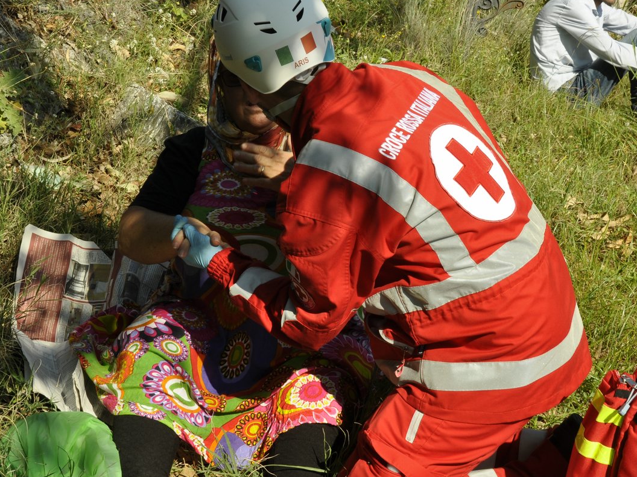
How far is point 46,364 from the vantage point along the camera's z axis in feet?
8.71

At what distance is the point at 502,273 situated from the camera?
1.83m

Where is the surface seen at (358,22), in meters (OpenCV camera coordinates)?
(0.30, -1.61, 5.28)

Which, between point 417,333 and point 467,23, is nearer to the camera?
point 417,333

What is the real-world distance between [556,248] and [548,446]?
26.6 inches

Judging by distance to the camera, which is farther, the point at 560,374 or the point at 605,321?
the point at 605,321

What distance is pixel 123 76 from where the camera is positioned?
385 centimetres

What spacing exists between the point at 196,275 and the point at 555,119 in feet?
8.68

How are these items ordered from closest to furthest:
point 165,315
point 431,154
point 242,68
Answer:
1. point 431,154
2. point 242,68
3. point 165,315

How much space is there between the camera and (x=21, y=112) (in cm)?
346

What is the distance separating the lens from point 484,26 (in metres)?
5.32

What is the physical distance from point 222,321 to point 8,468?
80 cm

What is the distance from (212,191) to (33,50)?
5.67 feet

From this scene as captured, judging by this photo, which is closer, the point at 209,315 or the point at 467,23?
the point at 209,315

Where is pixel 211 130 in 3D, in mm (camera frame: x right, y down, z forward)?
(-368, -371, 2475)

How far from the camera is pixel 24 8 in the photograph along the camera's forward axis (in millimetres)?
3762

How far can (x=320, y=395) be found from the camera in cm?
232

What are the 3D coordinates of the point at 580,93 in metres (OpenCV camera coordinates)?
(1.74, -0.96, 4.66)

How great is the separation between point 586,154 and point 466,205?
250cm

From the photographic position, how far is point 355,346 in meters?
2.44

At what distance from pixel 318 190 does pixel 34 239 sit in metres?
1.76

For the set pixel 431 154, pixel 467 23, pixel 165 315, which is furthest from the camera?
pixel 467 23

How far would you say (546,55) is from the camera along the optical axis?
4.97 metres
